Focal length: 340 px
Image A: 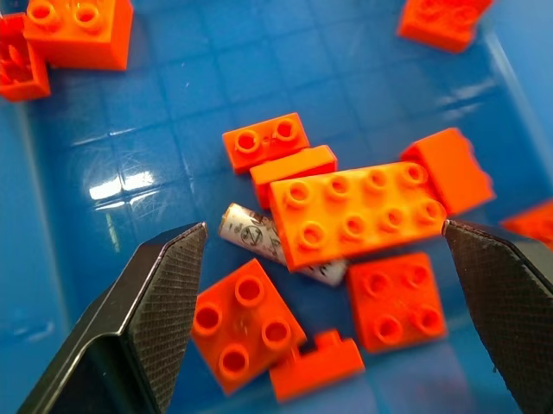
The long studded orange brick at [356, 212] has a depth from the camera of 12cm.
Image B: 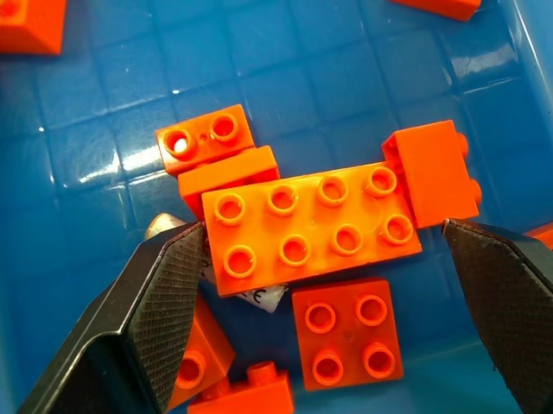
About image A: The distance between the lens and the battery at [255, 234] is 13cm.
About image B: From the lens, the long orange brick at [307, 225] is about 10cm away.
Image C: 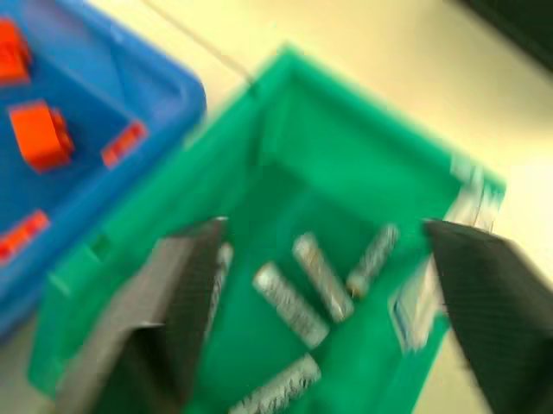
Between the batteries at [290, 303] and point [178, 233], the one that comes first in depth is point [178, 233].
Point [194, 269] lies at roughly 7cm from the camera.
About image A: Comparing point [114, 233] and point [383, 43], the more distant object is point [383, 43].
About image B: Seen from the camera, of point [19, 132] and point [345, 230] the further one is point [19, 132].
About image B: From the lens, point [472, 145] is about 13cm away.
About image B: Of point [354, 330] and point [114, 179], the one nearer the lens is point [354, 330].
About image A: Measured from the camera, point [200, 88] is 15cm away.
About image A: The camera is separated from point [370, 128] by 15cm.
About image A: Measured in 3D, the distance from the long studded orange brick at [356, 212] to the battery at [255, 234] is 4cm.
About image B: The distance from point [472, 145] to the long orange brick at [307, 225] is 7cm.
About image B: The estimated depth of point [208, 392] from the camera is 10cm.
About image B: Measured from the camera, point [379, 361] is 10cm away.
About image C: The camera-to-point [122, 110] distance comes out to 22cm.
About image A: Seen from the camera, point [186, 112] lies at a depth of 15cm.
